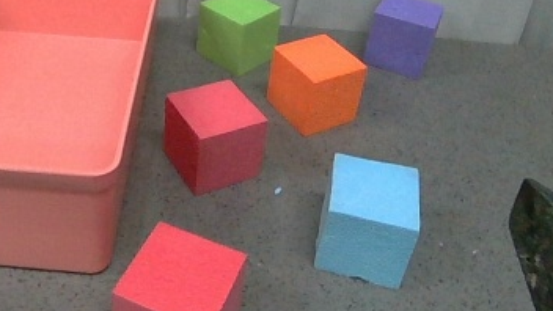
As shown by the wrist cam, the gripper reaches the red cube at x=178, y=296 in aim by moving down.
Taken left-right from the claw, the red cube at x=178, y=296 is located 1.4 cm to the left.
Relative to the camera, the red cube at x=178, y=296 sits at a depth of 34.2 cm.
